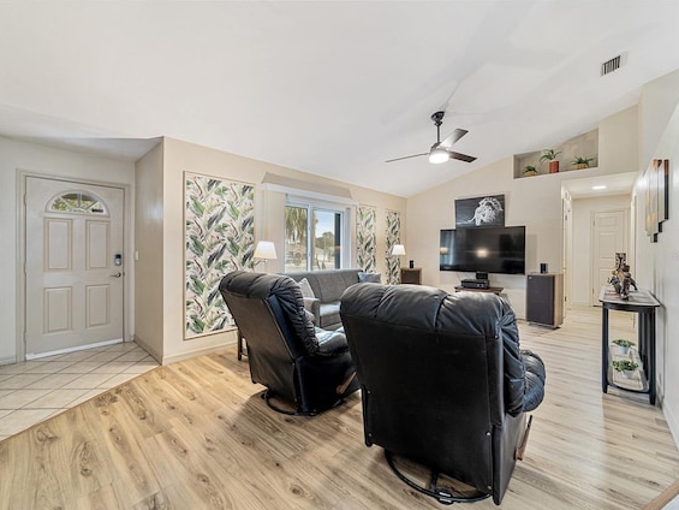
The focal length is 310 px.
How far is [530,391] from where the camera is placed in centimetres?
164

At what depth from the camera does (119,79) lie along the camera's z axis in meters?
2.55

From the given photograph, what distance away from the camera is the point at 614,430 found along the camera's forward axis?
2.28 metres

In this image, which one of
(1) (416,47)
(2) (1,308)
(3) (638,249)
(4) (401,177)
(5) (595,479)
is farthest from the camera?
(4) (401,177)

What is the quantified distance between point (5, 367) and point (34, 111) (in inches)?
107

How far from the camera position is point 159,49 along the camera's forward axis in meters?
2.35

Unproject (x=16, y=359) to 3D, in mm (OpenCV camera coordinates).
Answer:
(-3638, 1167, 3430)

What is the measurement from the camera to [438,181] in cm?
674

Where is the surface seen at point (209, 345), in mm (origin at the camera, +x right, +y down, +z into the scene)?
(-1603, 1116, 3828)

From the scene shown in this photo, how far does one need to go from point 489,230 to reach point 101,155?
6322 millimetres

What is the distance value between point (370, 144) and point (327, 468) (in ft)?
13.0

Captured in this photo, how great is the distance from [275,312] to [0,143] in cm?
380

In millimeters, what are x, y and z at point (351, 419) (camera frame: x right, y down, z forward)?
(85, 1217, 2342)

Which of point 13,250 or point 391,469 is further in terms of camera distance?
point 13,250

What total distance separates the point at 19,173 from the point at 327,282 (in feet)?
12.7

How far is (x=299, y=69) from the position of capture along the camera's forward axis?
2.82 metres

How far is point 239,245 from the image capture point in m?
4.14

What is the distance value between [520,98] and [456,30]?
6.42ft

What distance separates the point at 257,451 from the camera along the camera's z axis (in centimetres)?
194

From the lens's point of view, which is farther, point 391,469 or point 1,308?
point 1,308

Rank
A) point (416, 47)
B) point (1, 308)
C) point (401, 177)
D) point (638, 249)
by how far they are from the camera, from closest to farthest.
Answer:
point (416, 47) < point (1, 308) < point (638, 249) < point (401, 177)

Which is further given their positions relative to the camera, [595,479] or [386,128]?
[386,128]

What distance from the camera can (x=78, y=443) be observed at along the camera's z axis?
6.61ft
